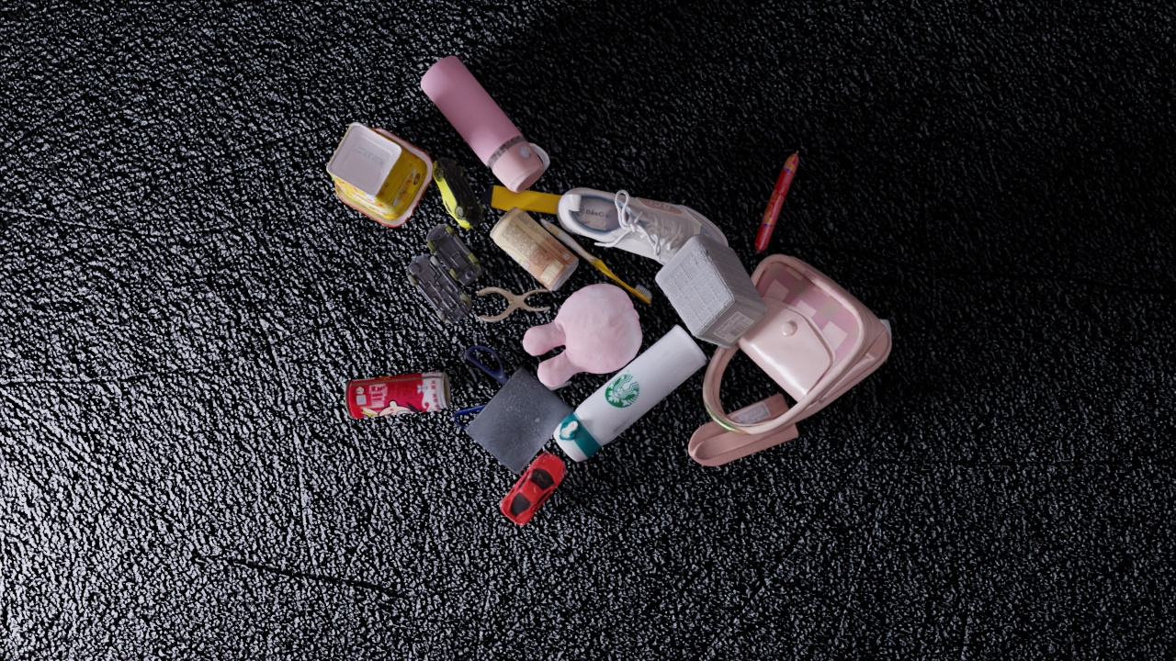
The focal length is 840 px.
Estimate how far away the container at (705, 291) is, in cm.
108.8
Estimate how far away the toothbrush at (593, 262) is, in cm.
116.4
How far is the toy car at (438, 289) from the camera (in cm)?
115.8
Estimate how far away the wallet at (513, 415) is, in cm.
114.9
